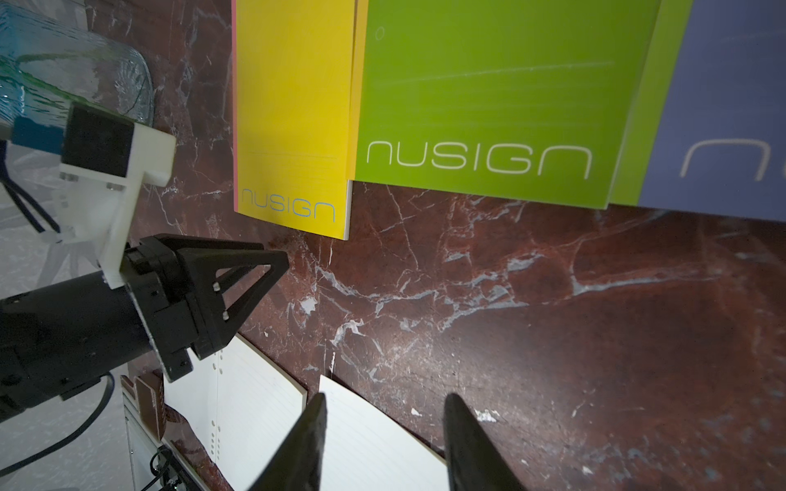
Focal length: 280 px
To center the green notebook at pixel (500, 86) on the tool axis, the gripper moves 5.6 cm to the right and 9.3 cm up.
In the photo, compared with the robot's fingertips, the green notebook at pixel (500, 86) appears higher.
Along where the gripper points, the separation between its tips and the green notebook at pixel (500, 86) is 9.2 cm.
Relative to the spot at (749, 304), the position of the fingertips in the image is lower.
